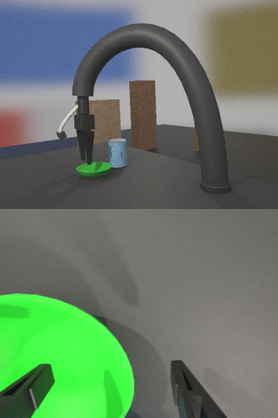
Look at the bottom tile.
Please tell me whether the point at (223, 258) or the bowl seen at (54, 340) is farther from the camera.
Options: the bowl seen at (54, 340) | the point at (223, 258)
the bowl seen at (54, 340)
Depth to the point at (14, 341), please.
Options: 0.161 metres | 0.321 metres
0.161 metres
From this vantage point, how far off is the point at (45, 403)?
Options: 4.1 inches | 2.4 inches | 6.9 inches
6.9 inches
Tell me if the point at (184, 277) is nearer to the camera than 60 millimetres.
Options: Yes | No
No
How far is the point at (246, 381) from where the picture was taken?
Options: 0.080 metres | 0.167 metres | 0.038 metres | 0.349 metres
0.167 metres
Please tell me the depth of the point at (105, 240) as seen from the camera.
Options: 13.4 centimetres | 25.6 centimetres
13.4 centimetres
